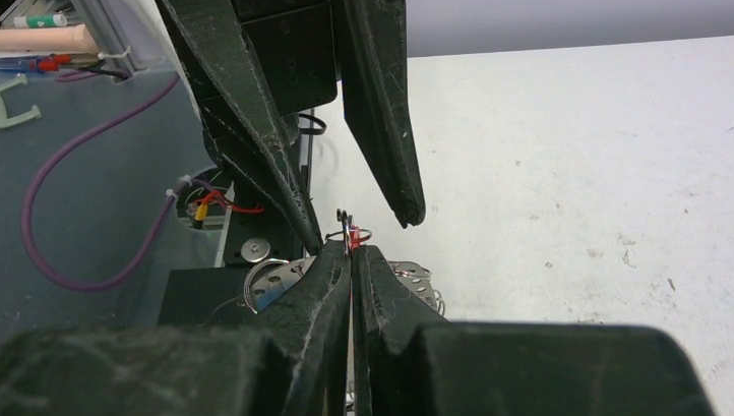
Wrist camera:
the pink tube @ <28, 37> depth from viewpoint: 68.0 cm
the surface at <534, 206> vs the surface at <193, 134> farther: the surface at <193, 134>
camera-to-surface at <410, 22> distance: 66.5 cm
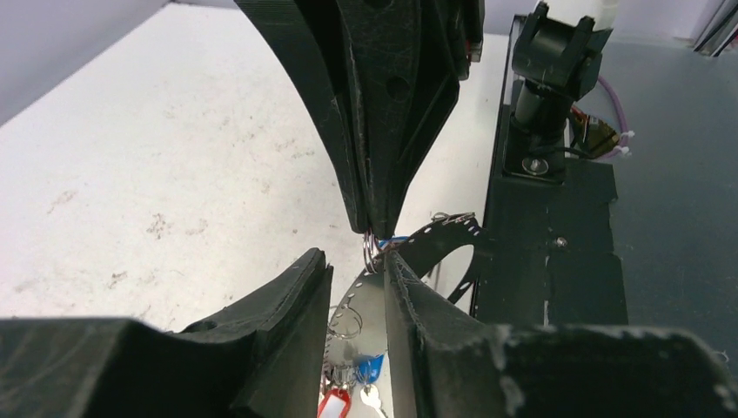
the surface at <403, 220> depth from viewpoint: 41.6 cm
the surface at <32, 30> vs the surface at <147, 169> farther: the surface at <32, 30>
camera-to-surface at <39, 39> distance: 61.4 cm
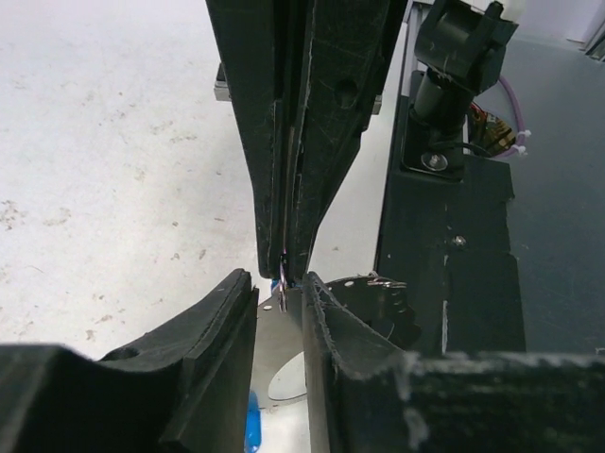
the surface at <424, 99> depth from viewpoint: 47.7 cm
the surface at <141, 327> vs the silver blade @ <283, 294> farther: the surface at <141, 327>
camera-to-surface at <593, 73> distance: 63.0 cm
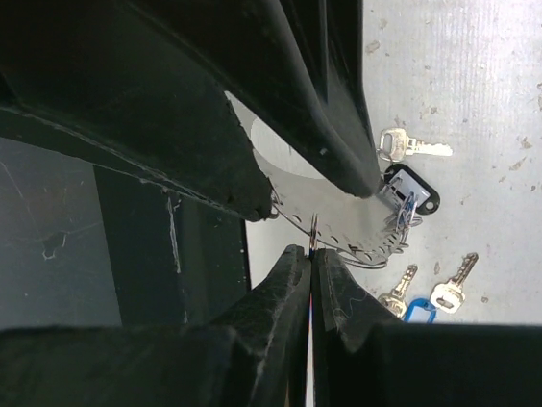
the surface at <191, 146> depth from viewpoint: 10.7 cm
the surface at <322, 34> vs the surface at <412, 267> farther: the surface at <412, 267>
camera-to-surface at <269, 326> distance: 7.7 cm
